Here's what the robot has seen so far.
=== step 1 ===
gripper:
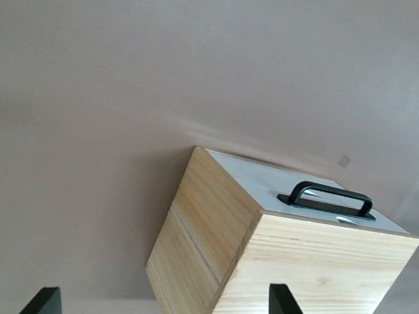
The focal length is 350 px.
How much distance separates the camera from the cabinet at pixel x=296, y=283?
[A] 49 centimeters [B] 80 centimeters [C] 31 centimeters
A
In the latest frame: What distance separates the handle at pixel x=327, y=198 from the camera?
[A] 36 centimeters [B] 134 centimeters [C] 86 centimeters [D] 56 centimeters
D
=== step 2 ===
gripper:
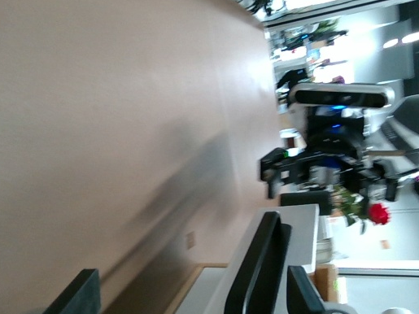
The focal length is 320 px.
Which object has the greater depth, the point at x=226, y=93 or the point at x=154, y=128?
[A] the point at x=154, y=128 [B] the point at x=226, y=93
B
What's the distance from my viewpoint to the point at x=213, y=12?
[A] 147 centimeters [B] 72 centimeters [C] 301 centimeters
B
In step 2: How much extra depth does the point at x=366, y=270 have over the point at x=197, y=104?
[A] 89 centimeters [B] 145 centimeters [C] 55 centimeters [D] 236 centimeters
A
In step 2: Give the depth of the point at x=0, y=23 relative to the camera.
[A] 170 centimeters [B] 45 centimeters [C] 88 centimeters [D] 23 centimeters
D
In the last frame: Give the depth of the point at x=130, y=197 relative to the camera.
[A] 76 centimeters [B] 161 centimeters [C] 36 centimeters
C
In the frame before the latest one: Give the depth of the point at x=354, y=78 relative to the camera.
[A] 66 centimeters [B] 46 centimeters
A
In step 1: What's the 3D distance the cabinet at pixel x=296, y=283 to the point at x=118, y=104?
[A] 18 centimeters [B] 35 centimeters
B
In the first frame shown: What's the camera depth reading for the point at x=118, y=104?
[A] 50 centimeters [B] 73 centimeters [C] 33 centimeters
A
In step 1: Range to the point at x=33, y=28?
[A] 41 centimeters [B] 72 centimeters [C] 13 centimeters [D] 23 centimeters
A
